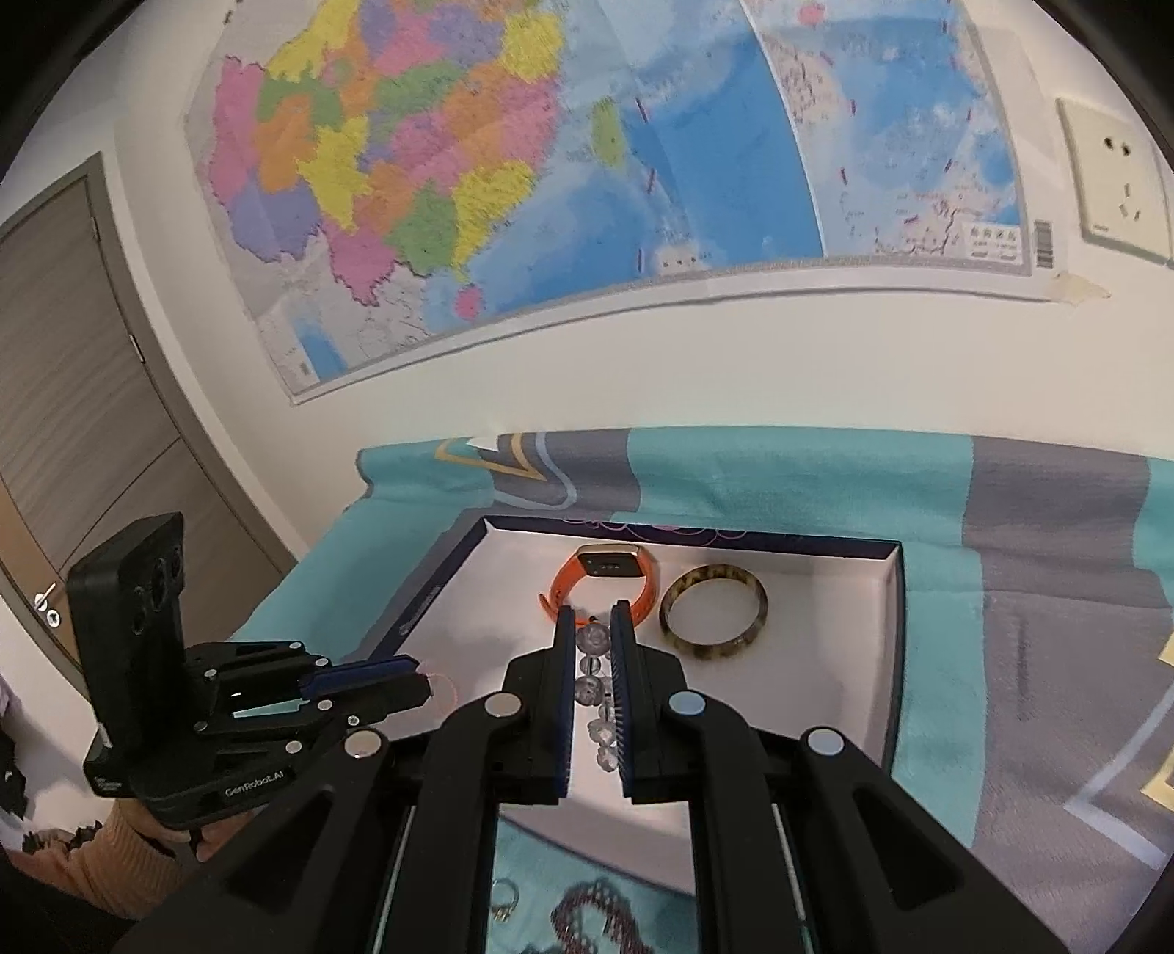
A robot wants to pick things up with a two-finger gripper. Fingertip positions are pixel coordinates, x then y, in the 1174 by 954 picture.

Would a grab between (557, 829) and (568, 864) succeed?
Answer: No

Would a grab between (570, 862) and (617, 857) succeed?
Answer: No

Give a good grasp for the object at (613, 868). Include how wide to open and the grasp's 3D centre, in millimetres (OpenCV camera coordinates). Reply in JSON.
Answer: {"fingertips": [[554, 864], [571, 829]], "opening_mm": 20, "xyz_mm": [-12, 158, 165]}

